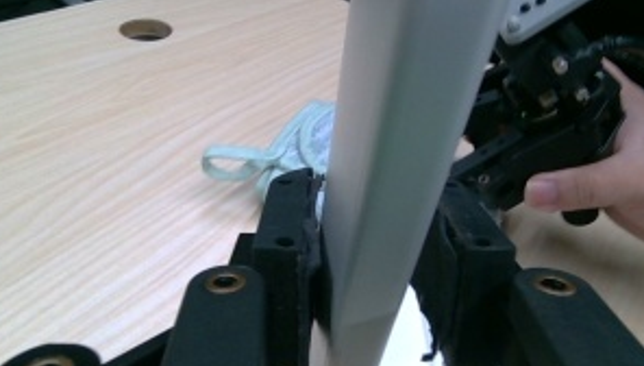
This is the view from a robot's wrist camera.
closer one? the point at (3, 99) / the upright post at (407, 90)
the upright post at (407, 90)
closer one? the point at (107, 96) / the point at (355, 303)
the point at (355, 303)
closer one? the point at (497, 197) / the point at (401, 262)
the point at (401, 262)
closer one? the point at (66, 286) / the point at (414, 218)
the point at (414, 218)
What's the as-the-crow-flies distance from the point at (66, 286) to the upright post at (407, 90)? A rough figure will do.
around 25 centimetres
How far is the point at (401, 262) away from the point at (497, 197)? A rough figure will do.
around 20 centimetres
